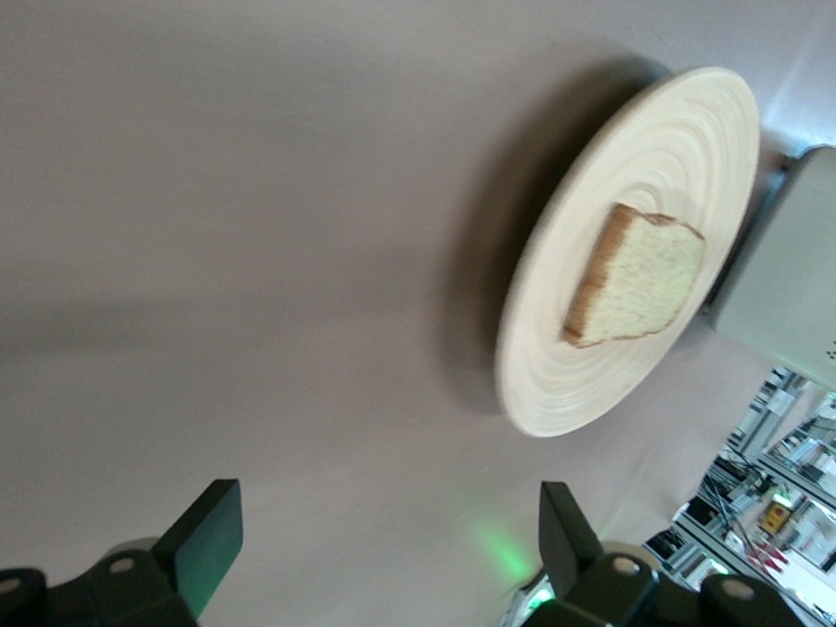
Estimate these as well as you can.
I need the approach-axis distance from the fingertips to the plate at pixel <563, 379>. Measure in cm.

24.2 cm

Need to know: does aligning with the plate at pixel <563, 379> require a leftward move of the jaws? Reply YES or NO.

NO

